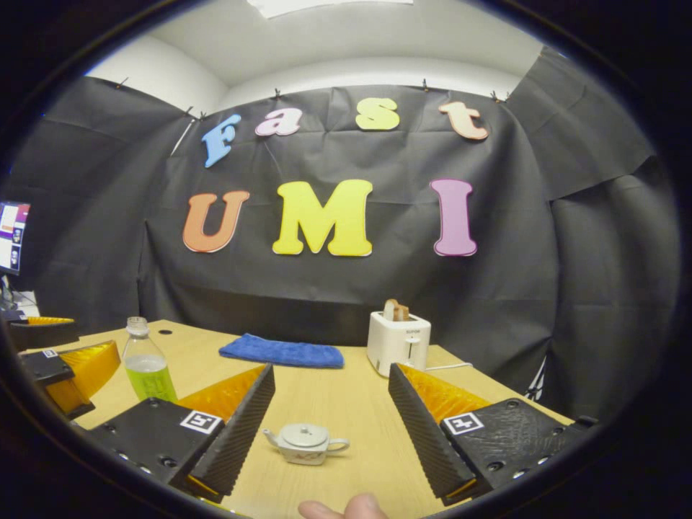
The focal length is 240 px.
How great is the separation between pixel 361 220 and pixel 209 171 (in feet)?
2.558

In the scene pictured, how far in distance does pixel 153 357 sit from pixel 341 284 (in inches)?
24.02

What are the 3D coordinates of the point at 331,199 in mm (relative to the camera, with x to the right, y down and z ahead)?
(-51, -244, 793)

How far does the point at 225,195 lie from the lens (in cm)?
84.5

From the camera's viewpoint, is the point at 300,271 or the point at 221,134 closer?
the point at 300,271

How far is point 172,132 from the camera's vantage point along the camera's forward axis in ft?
2.777

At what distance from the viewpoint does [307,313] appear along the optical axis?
0.745 m

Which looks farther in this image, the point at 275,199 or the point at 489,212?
the point at 275,199

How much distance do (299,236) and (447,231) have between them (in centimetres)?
50.8

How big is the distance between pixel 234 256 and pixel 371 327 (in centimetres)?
56.5

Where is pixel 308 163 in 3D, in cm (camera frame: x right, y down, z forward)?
(-14.5, -42.9, 82.8)

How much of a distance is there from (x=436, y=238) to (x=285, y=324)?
608 mm

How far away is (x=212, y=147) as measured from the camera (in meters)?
0.910

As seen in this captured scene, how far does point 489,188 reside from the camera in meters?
0.700

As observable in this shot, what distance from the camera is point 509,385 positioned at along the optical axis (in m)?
0.588

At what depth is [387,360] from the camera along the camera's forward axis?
0.496 meters

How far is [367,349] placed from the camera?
25.60 inches

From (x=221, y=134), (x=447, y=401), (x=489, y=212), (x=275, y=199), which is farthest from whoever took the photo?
(x=221, y=134)

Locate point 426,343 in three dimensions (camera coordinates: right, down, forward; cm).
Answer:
(19.7, 22.9, 50.0)

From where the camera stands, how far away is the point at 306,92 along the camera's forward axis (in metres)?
0.908

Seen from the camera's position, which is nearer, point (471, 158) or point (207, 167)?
point (471, 158)

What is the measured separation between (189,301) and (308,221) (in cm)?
62.2

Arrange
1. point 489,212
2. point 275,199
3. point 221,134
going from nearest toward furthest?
1. point 489,212
2. point 275,199
3. point 221,134
